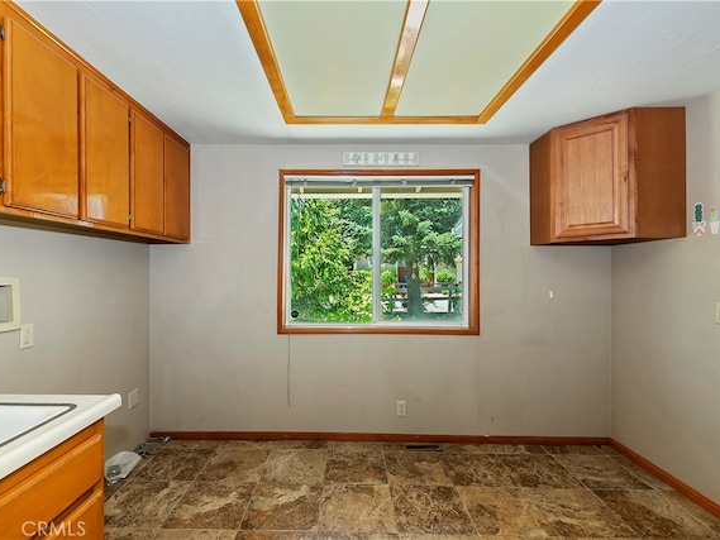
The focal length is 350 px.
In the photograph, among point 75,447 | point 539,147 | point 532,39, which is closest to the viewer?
point 75,447

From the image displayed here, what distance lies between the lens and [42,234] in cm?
175

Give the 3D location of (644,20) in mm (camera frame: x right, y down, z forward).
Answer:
(1115, -980, 1414)

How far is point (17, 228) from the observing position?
162cm

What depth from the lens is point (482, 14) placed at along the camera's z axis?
4.53ft

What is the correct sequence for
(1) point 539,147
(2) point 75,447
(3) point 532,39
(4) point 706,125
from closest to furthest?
(2) point 75,447 < (3) point 532,39 < (4) point 706,125 < (1) point 539,147

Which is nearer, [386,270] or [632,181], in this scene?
[632,181]

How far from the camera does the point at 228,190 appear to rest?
271 centimetres

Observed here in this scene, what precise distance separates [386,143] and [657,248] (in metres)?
1.95

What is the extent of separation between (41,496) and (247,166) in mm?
2293

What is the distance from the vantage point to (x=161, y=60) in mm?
1614

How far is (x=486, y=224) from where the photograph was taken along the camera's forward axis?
2.77 m

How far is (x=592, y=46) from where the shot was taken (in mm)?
1554

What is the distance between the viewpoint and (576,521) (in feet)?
6.28

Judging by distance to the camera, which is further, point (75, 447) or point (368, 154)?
point (368, 154)

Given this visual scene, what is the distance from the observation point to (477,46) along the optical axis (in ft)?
5.21

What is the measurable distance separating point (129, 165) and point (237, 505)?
2.03m

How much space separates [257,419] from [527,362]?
7.05 ft

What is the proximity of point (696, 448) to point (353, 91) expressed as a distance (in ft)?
9.39

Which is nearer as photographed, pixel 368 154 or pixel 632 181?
pixel 632 181

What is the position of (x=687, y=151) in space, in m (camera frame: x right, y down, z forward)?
(1.96, -0.71, 2.17)

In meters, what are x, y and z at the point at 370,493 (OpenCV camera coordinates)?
(0.06, 1.34, 2.09)

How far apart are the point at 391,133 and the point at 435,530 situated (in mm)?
2426
